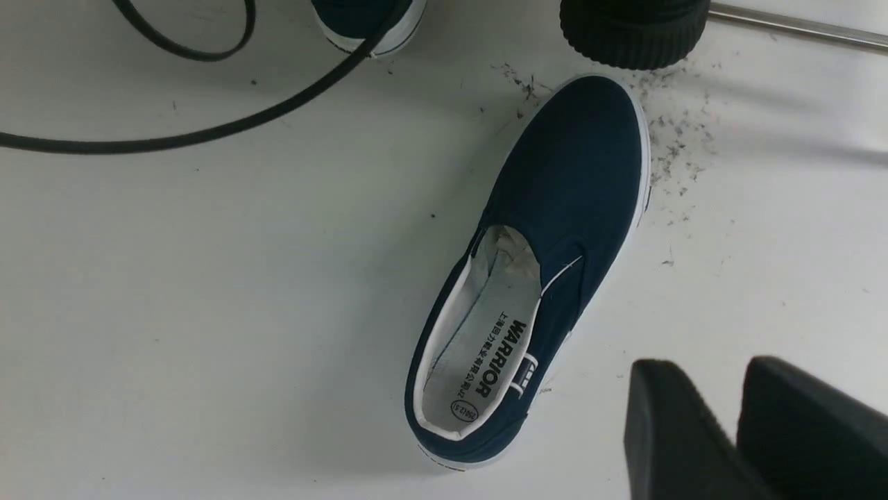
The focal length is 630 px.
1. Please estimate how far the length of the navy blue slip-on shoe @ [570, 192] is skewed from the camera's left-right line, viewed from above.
59°
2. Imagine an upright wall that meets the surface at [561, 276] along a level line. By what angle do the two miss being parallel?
40°
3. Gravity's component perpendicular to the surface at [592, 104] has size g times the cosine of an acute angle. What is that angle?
13°
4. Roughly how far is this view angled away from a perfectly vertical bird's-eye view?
23°
